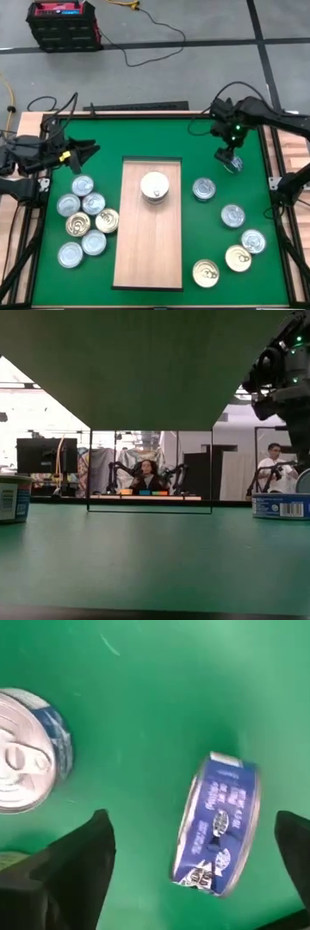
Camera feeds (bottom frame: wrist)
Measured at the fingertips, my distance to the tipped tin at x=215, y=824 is 12 millimetres.
